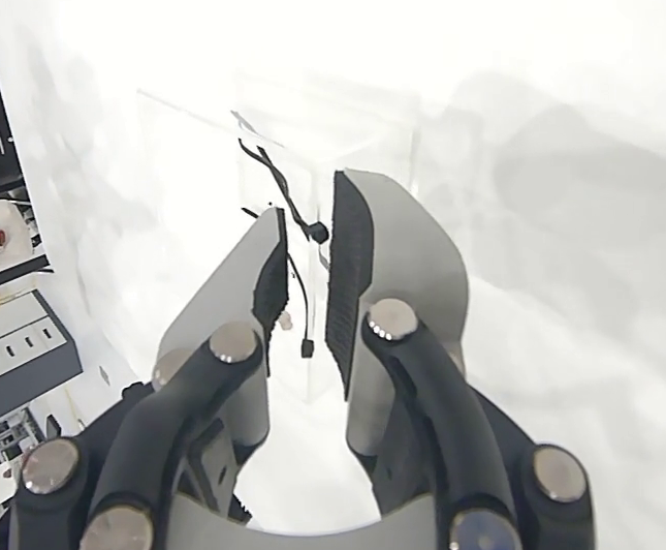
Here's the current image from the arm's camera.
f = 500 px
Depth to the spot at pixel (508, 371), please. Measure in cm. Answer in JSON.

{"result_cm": 16.8}

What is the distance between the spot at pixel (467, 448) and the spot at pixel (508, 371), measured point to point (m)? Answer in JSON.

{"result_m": 0.102}

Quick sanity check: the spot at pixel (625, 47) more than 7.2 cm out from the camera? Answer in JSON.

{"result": true}

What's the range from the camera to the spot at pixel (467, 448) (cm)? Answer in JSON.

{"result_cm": 7.3}

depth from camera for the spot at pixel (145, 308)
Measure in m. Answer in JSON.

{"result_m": 0.398}

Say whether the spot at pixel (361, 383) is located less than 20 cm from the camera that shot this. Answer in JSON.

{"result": true}

